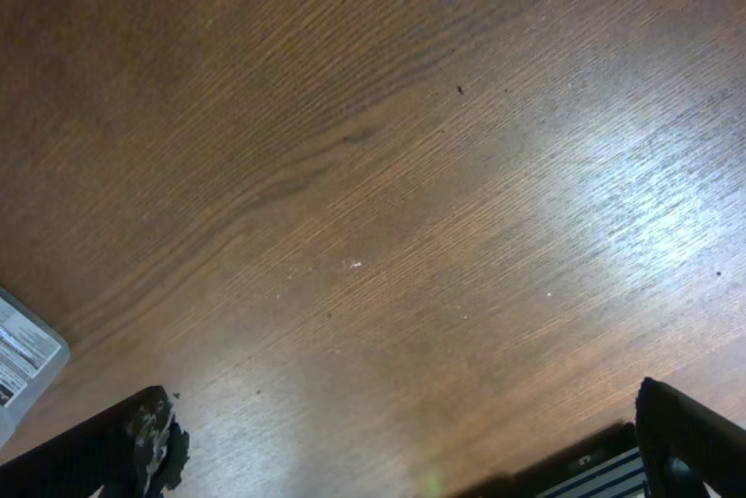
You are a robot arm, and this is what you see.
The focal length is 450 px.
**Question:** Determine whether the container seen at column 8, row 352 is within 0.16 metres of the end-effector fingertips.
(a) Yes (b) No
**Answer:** (b)

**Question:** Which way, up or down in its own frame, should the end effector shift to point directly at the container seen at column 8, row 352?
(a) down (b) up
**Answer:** (a)

